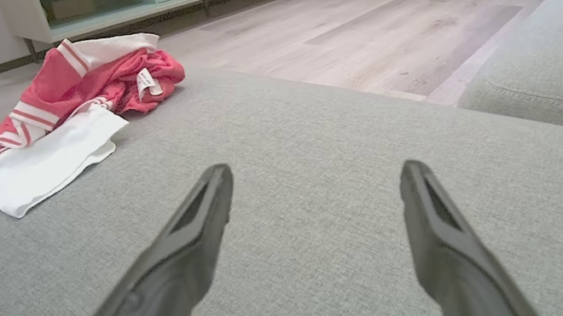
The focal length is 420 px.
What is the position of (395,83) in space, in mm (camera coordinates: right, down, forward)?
(384, -251, 1387)

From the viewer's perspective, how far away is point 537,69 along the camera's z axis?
515mm

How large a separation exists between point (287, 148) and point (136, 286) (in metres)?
0.28

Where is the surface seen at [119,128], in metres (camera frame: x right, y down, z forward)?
(-0.150, -0.028, 0.401)

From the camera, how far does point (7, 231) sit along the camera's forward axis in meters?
0.32

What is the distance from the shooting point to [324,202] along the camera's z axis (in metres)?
0.28

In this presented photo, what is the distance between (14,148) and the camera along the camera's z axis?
0.41m

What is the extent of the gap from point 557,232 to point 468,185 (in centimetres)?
6.1

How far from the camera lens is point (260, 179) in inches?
12.49

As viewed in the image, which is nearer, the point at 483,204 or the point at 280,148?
the point at 483,204

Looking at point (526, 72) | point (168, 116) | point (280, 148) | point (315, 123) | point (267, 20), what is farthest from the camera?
point (267, 20)

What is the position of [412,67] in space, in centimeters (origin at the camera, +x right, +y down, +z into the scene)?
(47.6, -33.0, 148.9)

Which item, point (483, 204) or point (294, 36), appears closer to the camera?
point (483, 204)

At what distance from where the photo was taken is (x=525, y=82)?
509 millimetres

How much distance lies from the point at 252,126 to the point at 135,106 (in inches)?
5.62

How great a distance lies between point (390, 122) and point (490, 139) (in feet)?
0.29

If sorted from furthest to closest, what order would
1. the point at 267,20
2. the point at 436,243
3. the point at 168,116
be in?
the point at 267,20, the point at 168,116, the point at 436,243

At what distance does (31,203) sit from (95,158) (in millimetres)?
63

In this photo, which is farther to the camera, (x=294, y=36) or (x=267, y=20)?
(x=267, y=20)

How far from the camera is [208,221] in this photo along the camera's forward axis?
3.54 inches

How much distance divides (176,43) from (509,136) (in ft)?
6.56

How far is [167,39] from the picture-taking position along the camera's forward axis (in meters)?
2.19

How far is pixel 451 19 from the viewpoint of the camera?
196.1cm
